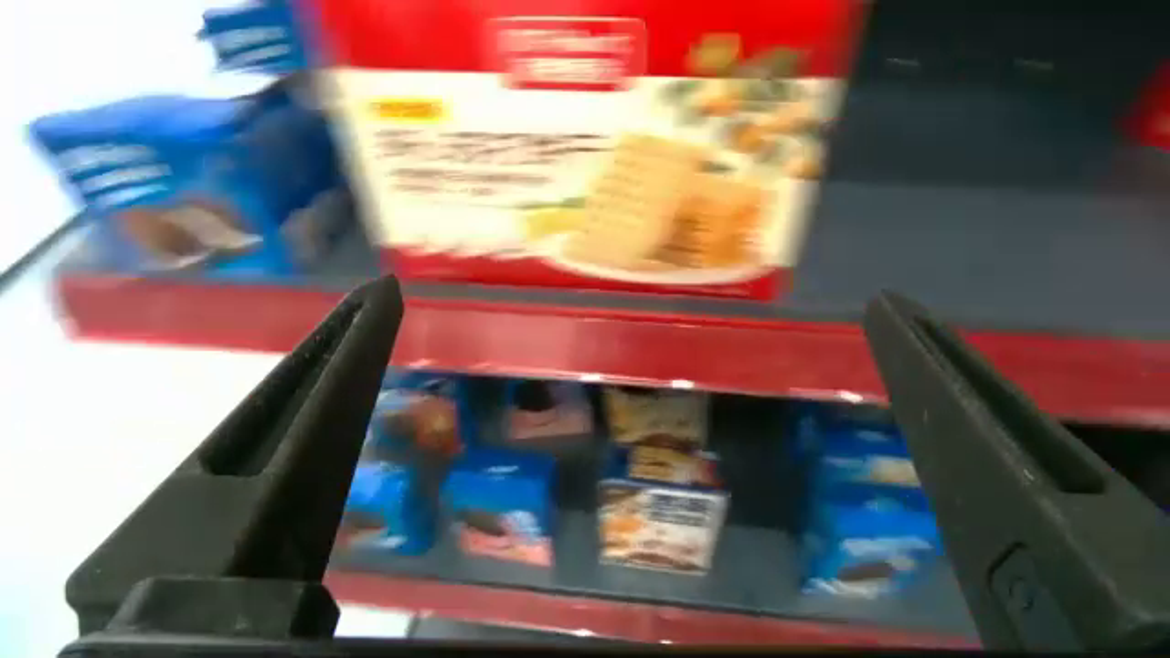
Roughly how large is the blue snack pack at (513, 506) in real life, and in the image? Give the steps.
Physical size ≈ 10.5 cm
Opposite edges: (446, 504), (552, 508)
Size in the image = sqrt((552 - 446)^2 + (508 - 504)^2) = 106 px
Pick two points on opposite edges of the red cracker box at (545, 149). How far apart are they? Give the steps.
Physical size ≈ 20.9 cm
Opposite edges: (348, 149), (823, 149)
Size in the image = 823 - 348 = 475 px
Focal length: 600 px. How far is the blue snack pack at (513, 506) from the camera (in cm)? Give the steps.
Distance = focal length * physical size / size in the image = 600 * 10.5 / 106 = 59.4 cm
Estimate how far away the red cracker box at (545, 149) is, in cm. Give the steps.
Distance = focal length * physical size / size in the image = 600 * 20.9 / 475 = 26.4 cm
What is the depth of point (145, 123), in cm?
28.2
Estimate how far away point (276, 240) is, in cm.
31.5
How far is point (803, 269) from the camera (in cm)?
33.0
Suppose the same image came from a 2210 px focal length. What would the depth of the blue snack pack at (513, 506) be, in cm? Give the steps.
Distance = focal length * physical size / size in the image = 2210 * 10.5 / 106 = 218.9 cm
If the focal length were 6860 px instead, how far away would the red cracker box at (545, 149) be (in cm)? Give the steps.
Distance = focal length * physical size / size in the image = 6860 * 20.9 / 475 = 301.8 cm
